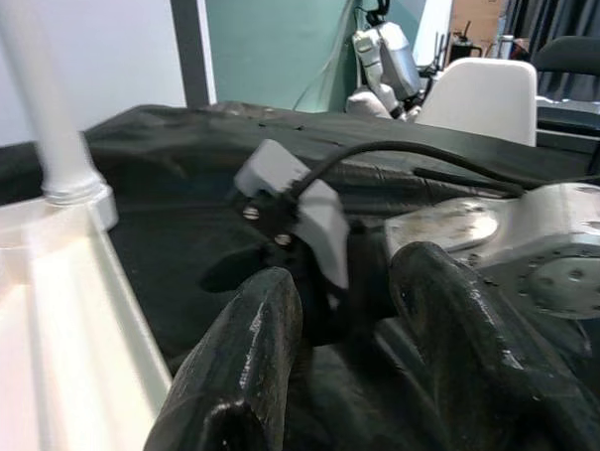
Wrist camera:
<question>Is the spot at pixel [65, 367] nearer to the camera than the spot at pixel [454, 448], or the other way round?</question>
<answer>The spot at pixel [454, 448]</answer>
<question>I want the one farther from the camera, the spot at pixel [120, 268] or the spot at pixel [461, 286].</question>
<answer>The spot at pixel [120, 268]</answer>
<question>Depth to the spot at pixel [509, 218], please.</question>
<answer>Around 20.2 centimetres</answer>
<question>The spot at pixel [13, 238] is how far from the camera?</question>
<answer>Around 32.8 centimetres</answer>
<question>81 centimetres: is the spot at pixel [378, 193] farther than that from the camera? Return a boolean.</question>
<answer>False</answer>
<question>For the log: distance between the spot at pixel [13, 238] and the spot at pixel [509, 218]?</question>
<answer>Around 36.0 centimetres</answer>
